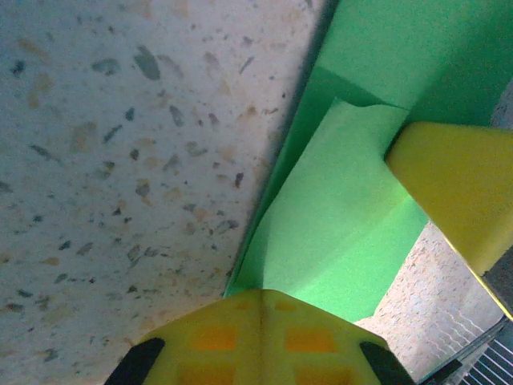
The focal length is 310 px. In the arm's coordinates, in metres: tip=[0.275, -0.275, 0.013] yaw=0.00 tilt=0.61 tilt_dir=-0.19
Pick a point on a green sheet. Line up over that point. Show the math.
Green sheet: at (434, 59)
Going straight down, the gripper lands at: (257, 302)
Offset right in the image ≈ 0.055 m
Offset up in the image ≈ 0.064 m
Image right, in the arm's axes = (cos(yaw), sin(yaw)) = (cos(0.00), sin(0.00)) = (1.000, 0.000)
Image up, in the arm's axes = (-sin(yaw), cos(yaw)) = (0.000, 1.000)
Move = offset right · image right + offset up · image up = 0.055 · (1.000, 0.000) + 0.064 · (0.000, 1.000) = (0.055, 0.064) m
New position = tip + move = (0.275, -0.275) + (0.055, 0.064) = (0.330, -0.211) m
Distance to move = √(0.055² + 0.064²) = 0.084 m
Lined up to begin with (within 0.02 m)? 0.084 ≥ 0.02, so no
